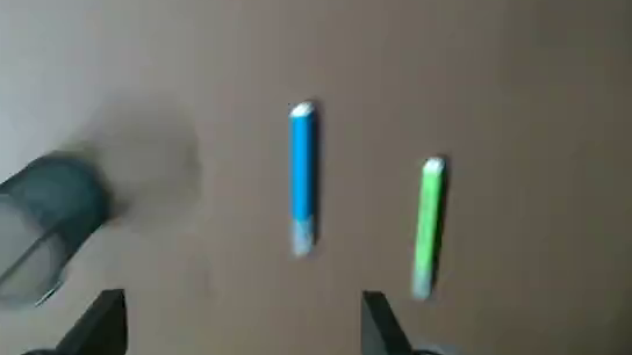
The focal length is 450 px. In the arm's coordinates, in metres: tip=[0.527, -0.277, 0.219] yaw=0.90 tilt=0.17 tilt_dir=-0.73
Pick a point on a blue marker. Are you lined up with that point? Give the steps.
Blue marker: at (304, 111)
Spot straight below the gripper: (263, 134)
Offset right in the image ≈ 0.032 m
Offset up in the image ≈ 0.019 m
Image right, in the arm's axes = (cos(yaw), sin(yaw)) = (cos(0.90), sin(0.90)) = (0.622, 0.783)
Image up, in the arm's axes = (-sin(yaw), cos(yaw)) = (-0.783, 0.622)
Move = offset right × image right + offset up × image up = 0.032 × (0.622, 0.783) + 0.019 × (-0.783, 0.622) = (0.005, 0.037) m
Target = tip + move = (0.527, -0.277) + (0.005, 0.037) = (0.532, -0.240) m
Distance to move = √(0.005² + 0.037²) = 0.037 m
Lined up (within 0.02 m)? 0.037 ≥ 0.02, so no
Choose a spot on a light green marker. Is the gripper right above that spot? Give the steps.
Light green marker: at (433, 169)
Spot straight below the gripper: (263, 134)
Offset right in the image ≈ 0.138 m
Offset up in the image ≈ -0.029 m
Image right, in the arm's axes = (cos(yaw), sin(yaw)) = (cos(0.90), sin(0.90)) = (0.622, 0.783)
Image up, in the arm's axes = (-sin(yaw), cos(yaw)) = (-0.783, 0.622)
Move = offset right × image right + offset up × image up = 0.138 × (0.622, 0.783) + (-0.029) × (-0.783, 0.622) = (0.109, 0.090) m
Target = tip + move = (0.527, -0.277) + (0.109, 0.090) = (0.636, -0.187) m
Distance to move = √(0.109² + 0.090²) = 0.141 m
Lined up (within 0.02 m)? 0.141 ≥ 0.02, so no
